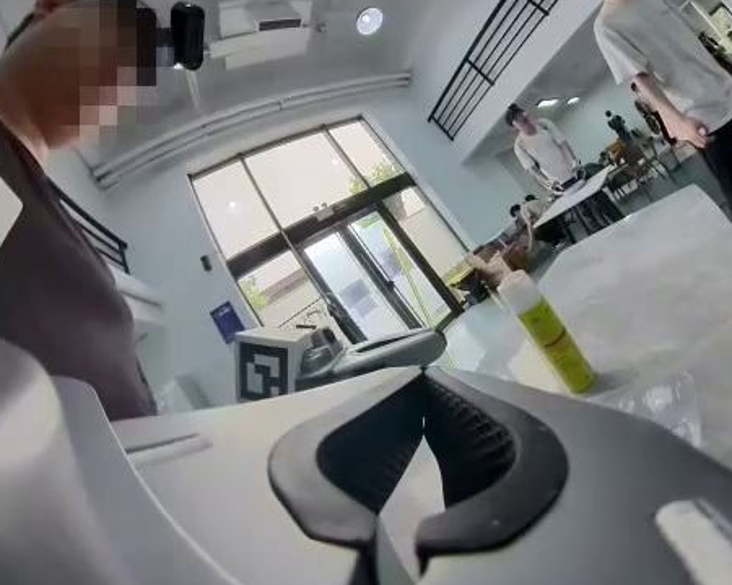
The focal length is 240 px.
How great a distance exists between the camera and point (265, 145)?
3.900 meters

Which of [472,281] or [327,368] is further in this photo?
[472,281]

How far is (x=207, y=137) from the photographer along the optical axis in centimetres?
319.1

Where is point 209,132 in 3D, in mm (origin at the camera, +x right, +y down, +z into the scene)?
(-2540, -2278, 3139)

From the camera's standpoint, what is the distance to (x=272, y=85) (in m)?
3.591

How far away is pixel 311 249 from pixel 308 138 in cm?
223.4

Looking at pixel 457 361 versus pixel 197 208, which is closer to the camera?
pixel 457 361

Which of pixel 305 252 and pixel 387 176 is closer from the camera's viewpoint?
pixel 305 252

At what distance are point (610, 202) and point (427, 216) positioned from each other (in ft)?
10.384

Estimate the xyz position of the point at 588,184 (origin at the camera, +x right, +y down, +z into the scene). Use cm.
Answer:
(184.1, -86.6, 140.2)

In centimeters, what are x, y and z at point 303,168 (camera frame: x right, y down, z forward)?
(-116.3, -210.0, 399.7)

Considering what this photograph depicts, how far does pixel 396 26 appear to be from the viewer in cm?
330.1

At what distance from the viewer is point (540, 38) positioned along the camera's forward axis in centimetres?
173.3

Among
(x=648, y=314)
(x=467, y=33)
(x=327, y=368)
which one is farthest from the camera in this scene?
(x=467, y=33)

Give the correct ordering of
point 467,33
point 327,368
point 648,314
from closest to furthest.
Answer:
point 327,368
point 648,314
point 467,33

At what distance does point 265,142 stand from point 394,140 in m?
2.379

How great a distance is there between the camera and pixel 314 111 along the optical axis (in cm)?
387.9

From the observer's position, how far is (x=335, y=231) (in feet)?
12.718

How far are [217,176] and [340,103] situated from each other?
8.750 feet

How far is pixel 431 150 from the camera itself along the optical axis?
14.115 feet

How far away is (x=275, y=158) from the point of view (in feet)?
12.880

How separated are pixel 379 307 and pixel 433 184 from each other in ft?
8.119

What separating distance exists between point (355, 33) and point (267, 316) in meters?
5.352
